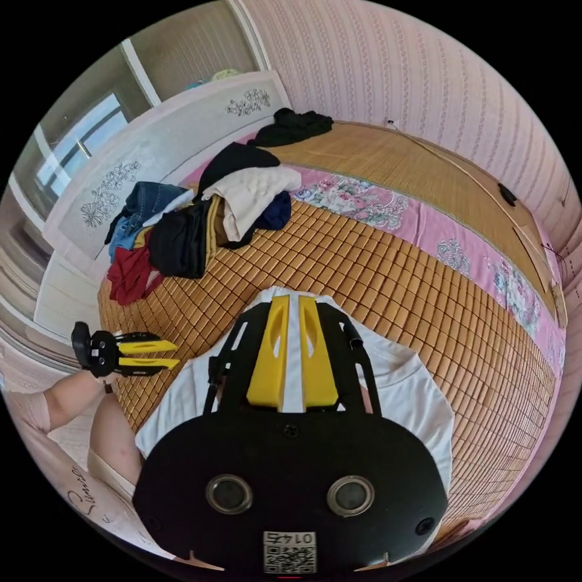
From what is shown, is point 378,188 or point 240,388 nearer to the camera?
point 240,388

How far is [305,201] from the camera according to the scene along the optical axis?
1.584 ft

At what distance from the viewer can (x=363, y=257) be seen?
1.218ft

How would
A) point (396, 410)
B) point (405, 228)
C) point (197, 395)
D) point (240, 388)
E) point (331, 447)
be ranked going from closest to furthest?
point (331, 447)
point (240, 388)
point (396, 410)
point (197, 395)
point (405, 228)

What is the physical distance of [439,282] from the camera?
0.311m

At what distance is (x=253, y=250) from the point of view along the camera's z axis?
435 millimetres

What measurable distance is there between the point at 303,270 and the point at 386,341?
0.766ft

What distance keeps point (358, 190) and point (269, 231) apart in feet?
1.078

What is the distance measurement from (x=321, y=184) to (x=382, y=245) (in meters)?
0.319

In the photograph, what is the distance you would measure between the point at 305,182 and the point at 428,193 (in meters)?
0.463

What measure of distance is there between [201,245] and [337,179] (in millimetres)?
504

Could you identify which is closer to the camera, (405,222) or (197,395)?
(197,395)

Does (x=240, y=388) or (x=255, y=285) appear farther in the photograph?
(x=255, y=285)

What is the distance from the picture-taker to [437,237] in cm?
35.7

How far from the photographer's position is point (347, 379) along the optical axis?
6.4cm

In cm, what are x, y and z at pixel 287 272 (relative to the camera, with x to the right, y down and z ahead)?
(-1.3, -5.7, 39.1)

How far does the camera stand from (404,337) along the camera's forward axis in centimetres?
28.7

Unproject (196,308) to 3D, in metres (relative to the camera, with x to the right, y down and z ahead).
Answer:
(-0.246, 0.029, 0.395)

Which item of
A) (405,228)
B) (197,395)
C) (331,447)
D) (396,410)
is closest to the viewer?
(331,447)

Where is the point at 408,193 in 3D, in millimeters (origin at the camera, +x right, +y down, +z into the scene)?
(403, -360, 439)

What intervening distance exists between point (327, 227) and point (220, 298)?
0.329 m

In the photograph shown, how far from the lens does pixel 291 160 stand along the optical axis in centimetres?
62.4

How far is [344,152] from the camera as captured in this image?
1.969 feet
